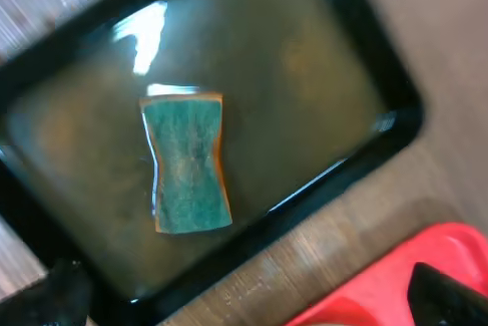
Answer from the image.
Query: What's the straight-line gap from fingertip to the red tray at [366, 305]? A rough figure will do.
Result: ~9 in
